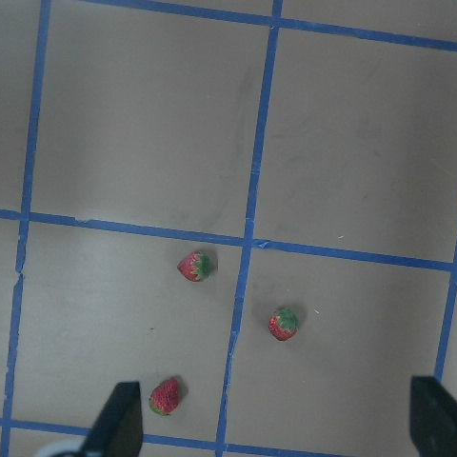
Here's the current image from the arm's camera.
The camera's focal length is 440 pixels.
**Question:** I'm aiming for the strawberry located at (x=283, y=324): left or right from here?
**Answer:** I'm going with right.

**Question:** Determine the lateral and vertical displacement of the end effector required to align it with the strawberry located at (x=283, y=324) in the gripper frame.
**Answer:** The gripper should go 0.031 m right and 0.073 m down.

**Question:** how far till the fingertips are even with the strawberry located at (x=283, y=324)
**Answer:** Looks like 0.300 m.

